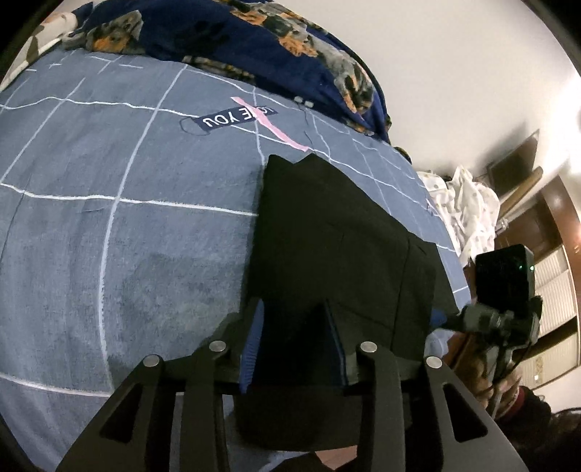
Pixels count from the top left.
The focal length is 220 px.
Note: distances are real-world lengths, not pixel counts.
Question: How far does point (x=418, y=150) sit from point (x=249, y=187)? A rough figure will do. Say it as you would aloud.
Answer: One hundred centimetres

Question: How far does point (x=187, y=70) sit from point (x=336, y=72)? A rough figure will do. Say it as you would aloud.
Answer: Twenty-eight centimetres

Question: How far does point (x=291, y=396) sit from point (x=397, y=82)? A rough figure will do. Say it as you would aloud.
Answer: Eighty-one centimetres

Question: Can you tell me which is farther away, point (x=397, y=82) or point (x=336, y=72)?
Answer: Point (x=397, y=82)

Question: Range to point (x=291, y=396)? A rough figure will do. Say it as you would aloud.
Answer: Ten centimetres

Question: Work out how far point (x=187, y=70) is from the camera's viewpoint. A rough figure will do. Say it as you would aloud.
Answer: Twenty-three centimetres

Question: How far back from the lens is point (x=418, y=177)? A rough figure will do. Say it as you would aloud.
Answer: Seventy-one centimetres

